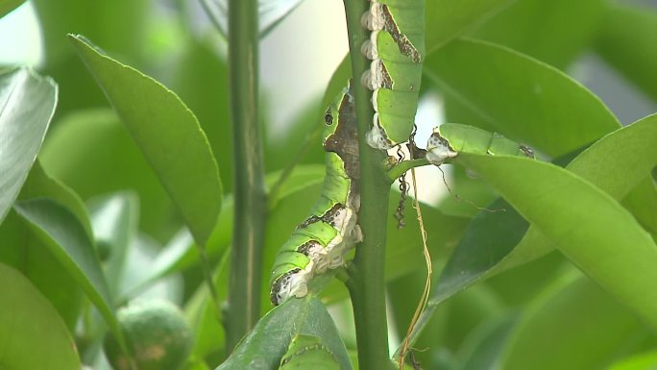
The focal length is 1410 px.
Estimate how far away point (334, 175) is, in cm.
27.0
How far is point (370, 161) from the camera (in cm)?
26.3
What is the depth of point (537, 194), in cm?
25.2
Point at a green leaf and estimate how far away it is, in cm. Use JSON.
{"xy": [163, 137], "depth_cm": 30.7}
